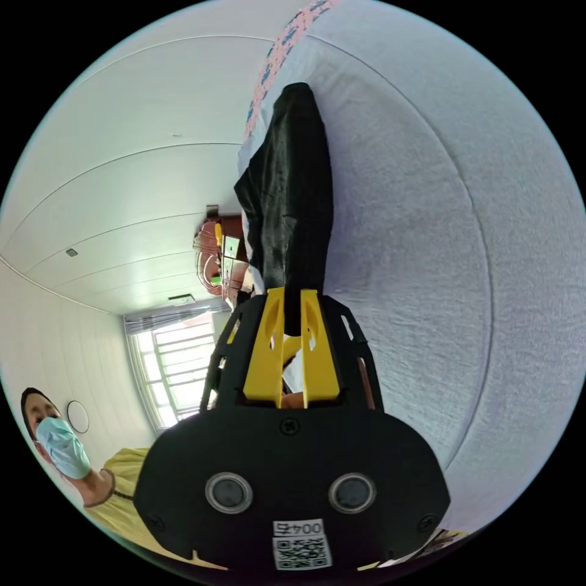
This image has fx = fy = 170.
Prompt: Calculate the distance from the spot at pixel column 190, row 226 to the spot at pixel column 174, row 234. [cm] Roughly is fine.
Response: Just about 19 centimetres.

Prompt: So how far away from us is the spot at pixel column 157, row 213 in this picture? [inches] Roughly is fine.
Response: About 39 inches from the camera.

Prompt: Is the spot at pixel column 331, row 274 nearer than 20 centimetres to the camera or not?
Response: nope

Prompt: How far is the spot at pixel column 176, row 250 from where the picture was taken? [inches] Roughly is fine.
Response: It's 62 inches away.

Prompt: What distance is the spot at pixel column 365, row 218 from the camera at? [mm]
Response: Looks like 193 millimetres.

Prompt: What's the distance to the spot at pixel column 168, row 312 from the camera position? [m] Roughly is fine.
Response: 3.25 metres.

